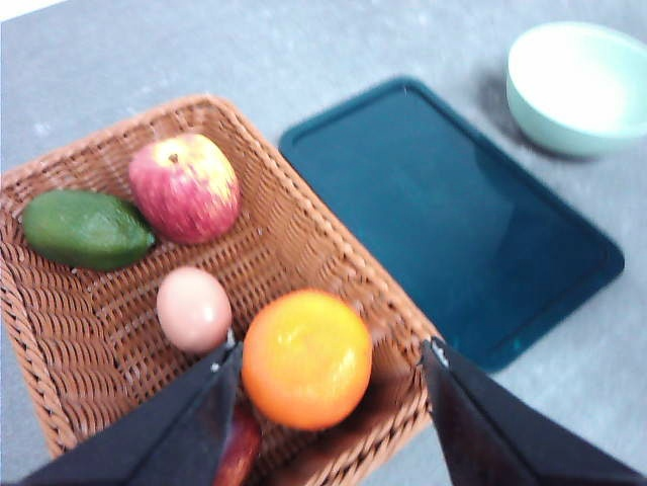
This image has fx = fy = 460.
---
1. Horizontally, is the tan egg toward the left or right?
Left.
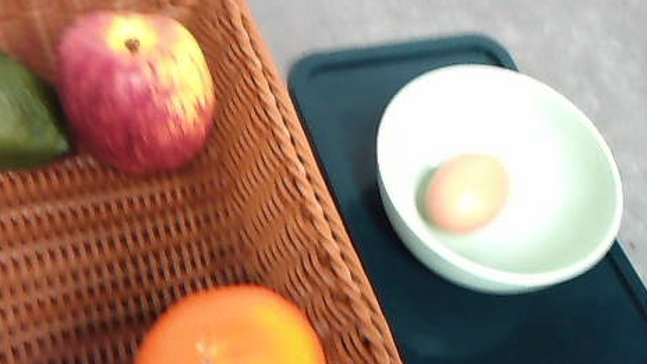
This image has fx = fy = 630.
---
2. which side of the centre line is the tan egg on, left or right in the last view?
Right.
